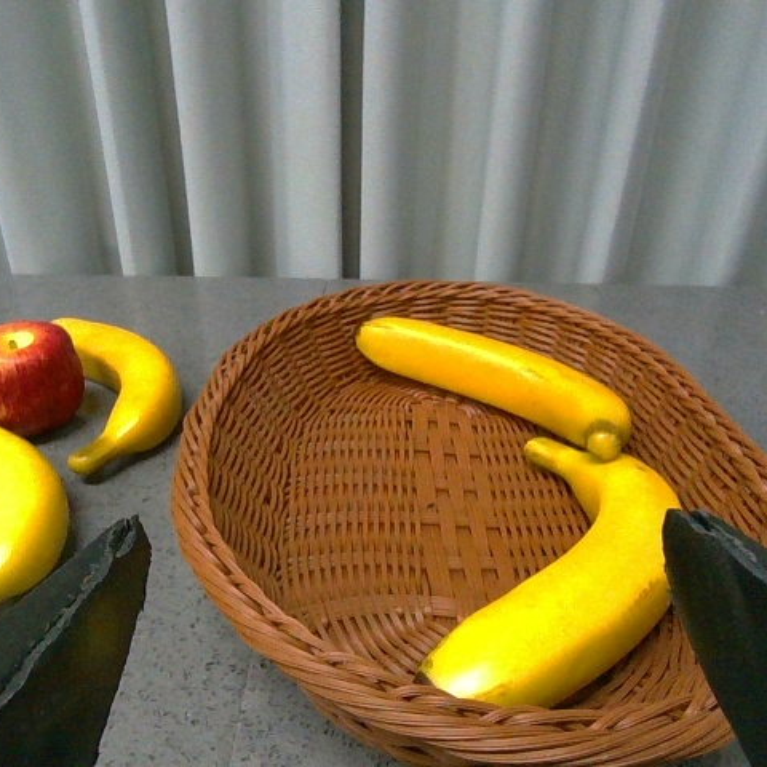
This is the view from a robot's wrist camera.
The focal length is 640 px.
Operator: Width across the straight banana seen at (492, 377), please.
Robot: About 3.9 cm
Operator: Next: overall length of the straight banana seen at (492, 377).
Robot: About 17.1 cm
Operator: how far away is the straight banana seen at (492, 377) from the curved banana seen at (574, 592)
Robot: About 16.5 cm
